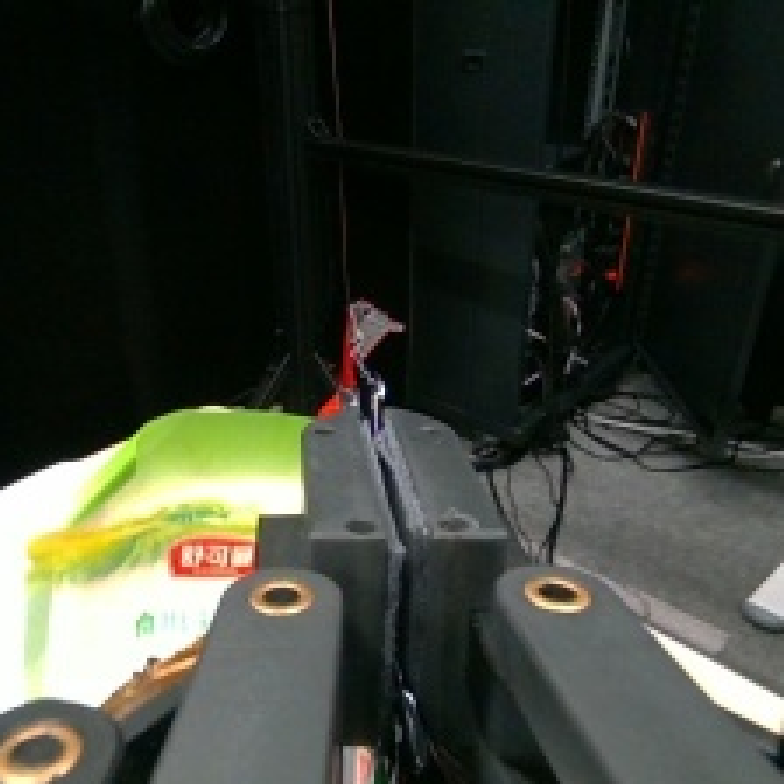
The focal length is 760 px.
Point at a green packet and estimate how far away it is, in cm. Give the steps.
Location: (134, 568)
Edge pixels: (28, 684), (277, 414)
Apparent span = sqrt((277 - 28)^2 + (684 - 414)^2) = 367 px
True span: about 13.9 cm
Distance = focal length * true span / apparent span = 760 * 13.9 / 367 = 28.8 cm
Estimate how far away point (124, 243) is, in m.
1.366
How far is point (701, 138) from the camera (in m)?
1.608
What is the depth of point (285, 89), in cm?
134.5
